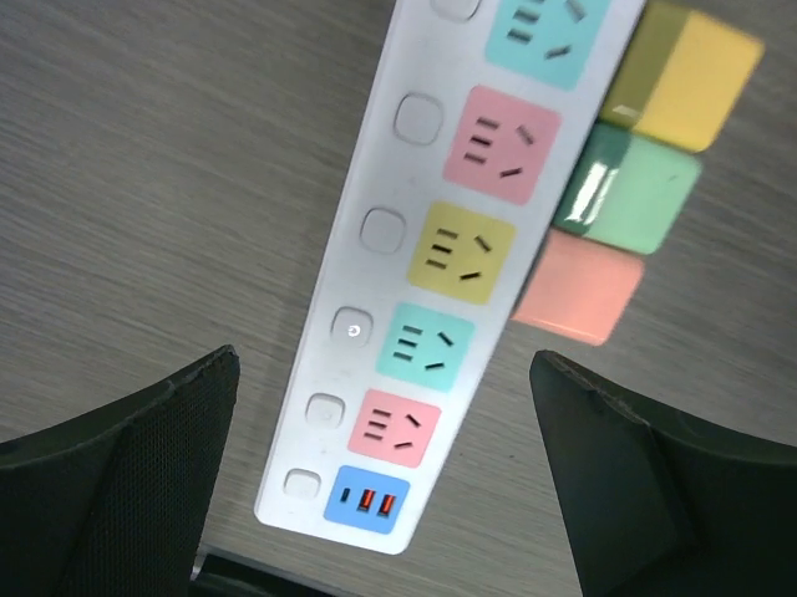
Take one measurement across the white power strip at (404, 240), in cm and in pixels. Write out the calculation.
True size ≈ 7.7 cm
Opposite edges: (338, 212), (521, 290)
Size in the image = √((521 − 338)² + (290 − 212)²) = 199 px
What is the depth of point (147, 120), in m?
0.20
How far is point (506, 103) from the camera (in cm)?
16.9
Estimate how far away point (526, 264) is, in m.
0.19
